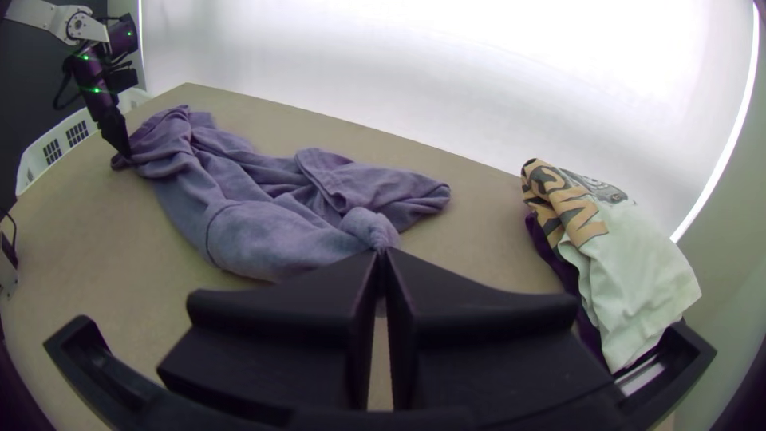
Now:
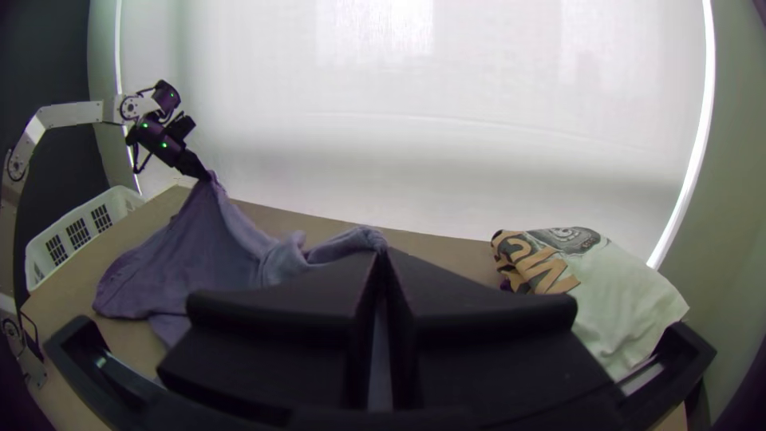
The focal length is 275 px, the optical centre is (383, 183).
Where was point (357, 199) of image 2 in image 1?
[382, 108]
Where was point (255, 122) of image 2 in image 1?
[285, 17]
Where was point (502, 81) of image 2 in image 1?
[553, 18]
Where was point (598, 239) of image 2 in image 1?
[626, 197]
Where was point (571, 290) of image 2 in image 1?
[600, 236]
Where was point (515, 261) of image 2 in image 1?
[548, 191]
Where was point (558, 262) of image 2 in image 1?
[590, 203]
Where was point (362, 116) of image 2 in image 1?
[403, 22]
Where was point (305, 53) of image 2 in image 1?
out of view
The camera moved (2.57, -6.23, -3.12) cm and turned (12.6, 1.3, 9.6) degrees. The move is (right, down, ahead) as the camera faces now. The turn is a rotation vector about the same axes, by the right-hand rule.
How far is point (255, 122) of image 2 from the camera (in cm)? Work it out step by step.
Same point in image 1: (285, 17)
Lens distortion: too large to triangulate
Depth ≈ 57.3 cm
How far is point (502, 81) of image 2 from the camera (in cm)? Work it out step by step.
Same point in image 1: (553, 18)
Lens distortion: too large to triangulate
Depth ≈ 42.8 cm
